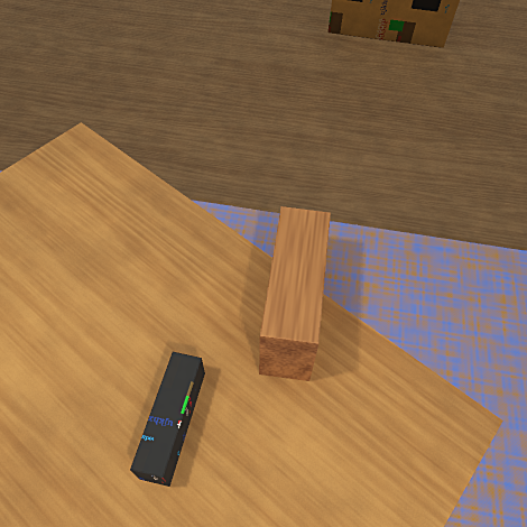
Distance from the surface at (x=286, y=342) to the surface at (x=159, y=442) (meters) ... 0.11
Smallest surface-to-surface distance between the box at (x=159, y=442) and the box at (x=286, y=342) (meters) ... 0.04
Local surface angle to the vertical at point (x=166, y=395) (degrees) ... 90
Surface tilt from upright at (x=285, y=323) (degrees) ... 90
